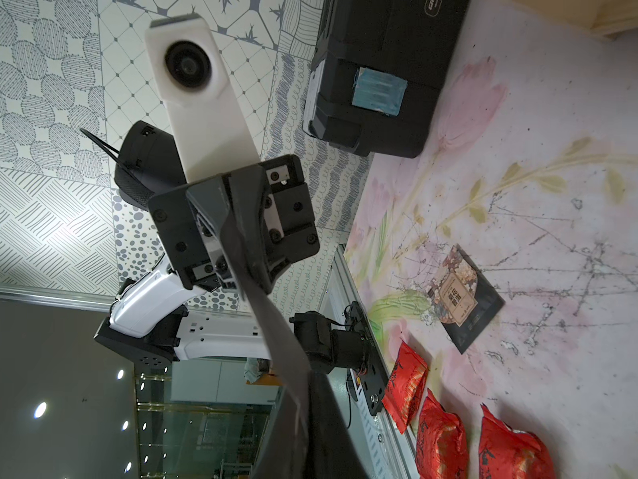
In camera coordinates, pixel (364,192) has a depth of 647 millimetres.
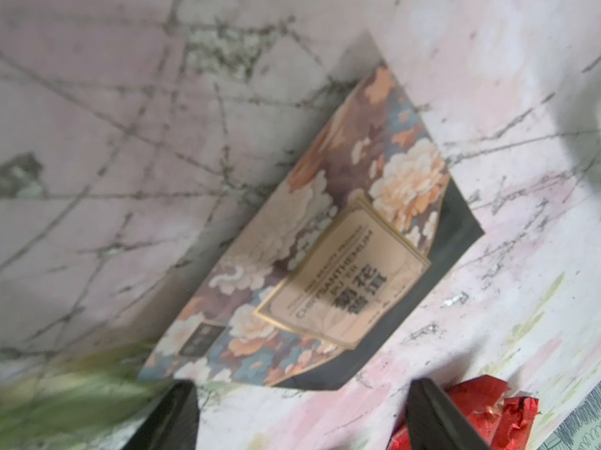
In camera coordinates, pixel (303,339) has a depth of 105 millimetres.
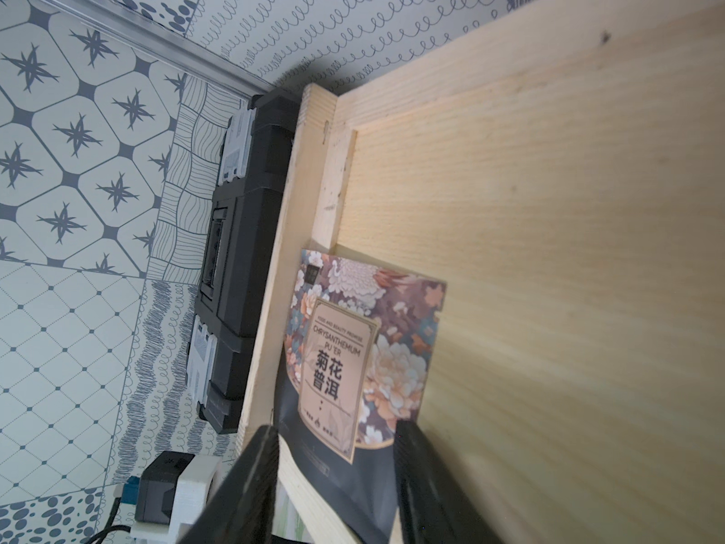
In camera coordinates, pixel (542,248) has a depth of 78 millimetres.
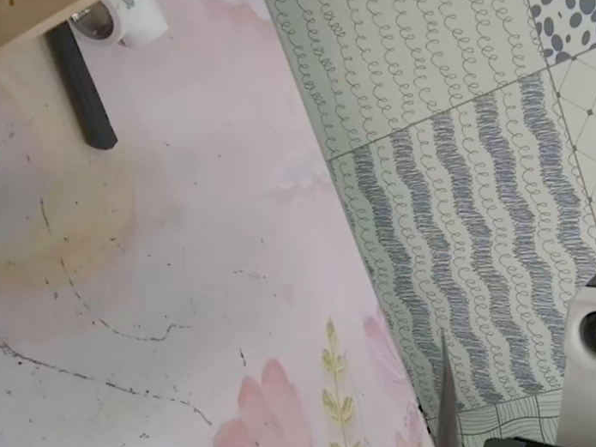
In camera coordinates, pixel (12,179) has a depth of 366 millimetres.
